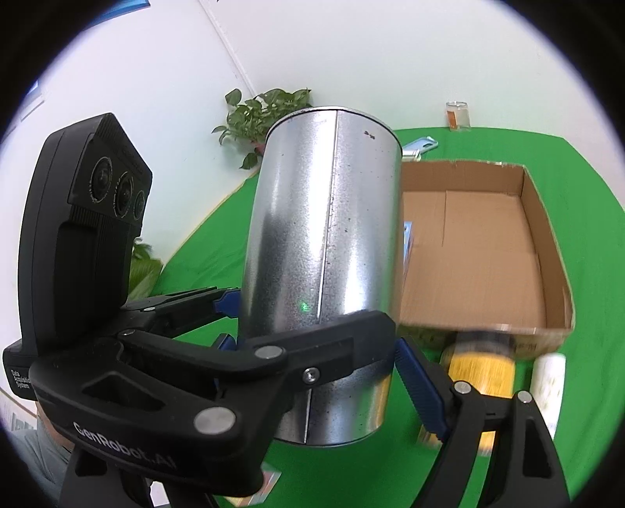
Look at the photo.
[request] Give me the range from the camera to the spot at <399, 83>. In cm, please.
[reply] 65.6cm.
[request] The spot at <234, 100> or the spot at <158, 169>: which one is nearer the camera?
[reply] The spot at <158, 169>.
[request] If you measured from the camera, would the spot at <182, 235> or the spot at <249, 308> be closer?
[reply] The spot at <249, 308>.
[request] Find the distance between the spot at <250, 162> and the camera. In cm, please.
[reply] 103.0cm.
[request] Give me the depth of the spot at <222, 154>. In cm, please.
[reply] 89.9cm.
[request] Please determine how far apart the spot at <158, 169> and the spot at <234, 100> are. In cm, please.
[reply] 46.2cm.
[request] Straight-line distance, the spot at <182, 235> to the spot at <249, 308> in cm?
[reply] 85.6cm.
